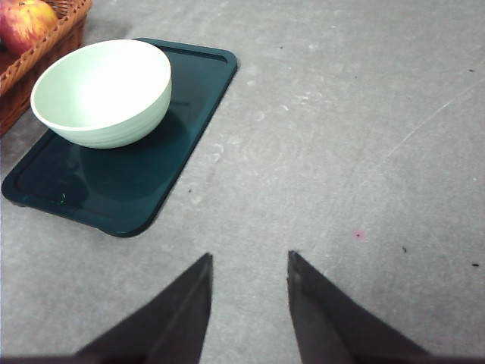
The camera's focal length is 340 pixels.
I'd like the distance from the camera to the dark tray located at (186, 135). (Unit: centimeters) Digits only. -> 36.2
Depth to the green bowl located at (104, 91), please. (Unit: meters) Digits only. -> 0.384
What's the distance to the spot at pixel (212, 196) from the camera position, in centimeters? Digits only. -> 32.2
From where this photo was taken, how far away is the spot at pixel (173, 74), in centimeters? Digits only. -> 42.4
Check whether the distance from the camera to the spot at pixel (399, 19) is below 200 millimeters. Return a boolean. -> False
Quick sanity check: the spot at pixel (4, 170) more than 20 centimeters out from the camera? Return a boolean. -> True
